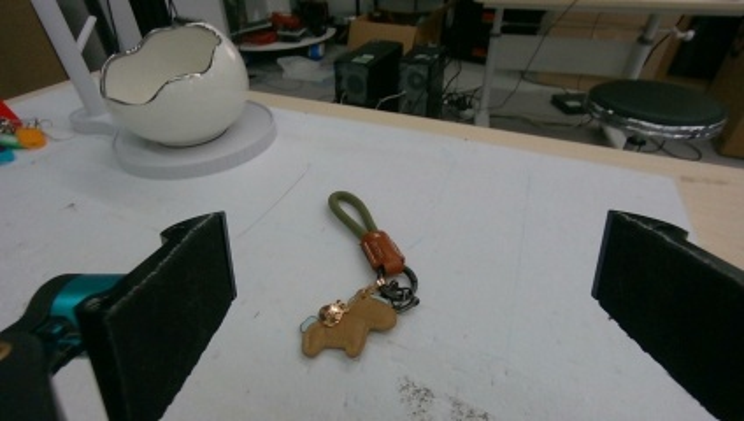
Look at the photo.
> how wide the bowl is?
The true width of the bowl is 12.8 centimetres.
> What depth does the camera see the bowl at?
The camera's distance to the bowl comes out to 32.4 centimetres.
